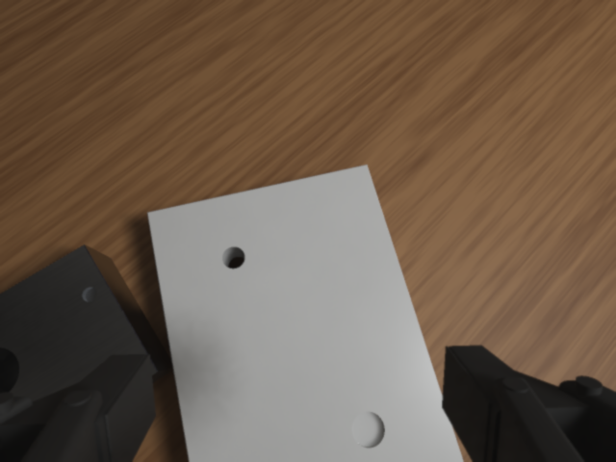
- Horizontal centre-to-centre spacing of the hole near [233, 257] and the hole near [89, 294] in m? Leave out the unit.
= 0.081
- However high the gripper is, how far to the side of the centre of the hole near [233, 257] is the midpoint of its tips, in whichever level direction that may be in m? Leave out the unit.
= 0.070
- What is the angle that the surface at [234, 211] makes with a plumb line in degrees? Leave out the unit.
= 90
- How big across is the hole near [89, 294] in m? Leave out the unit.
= 0.008
